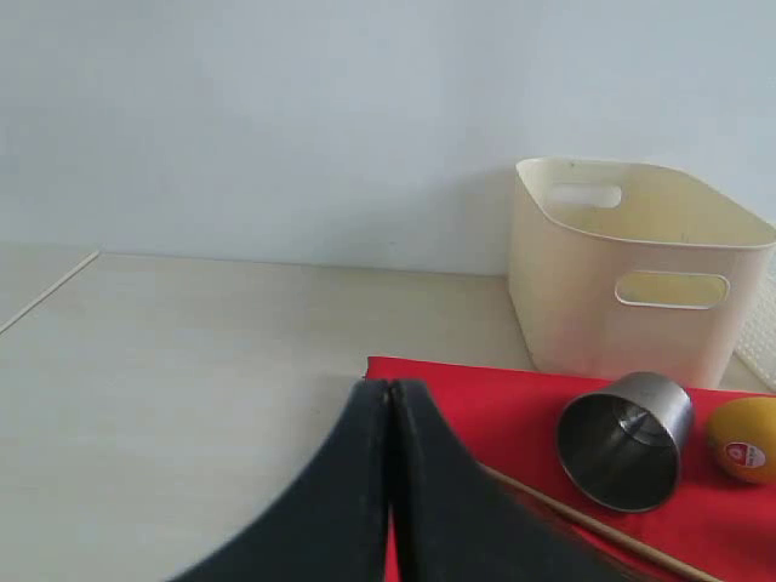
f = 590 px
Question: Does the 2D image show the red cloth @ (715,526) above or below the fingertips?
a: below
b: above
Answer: a

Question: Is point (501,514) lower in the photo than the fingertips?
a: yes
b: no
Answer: a

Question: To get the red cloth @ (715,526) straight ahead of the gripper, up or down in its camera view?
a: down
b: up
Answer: a

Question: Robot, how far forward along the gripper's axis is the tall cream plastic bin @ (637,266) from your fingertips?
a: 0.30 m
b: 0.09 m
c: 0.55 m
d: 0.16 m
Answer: a

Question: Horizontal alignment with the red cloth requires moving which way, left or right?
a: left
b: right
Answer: b

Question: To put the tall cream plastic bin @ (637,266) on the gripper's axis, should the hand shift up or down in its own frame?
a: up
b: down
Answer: b

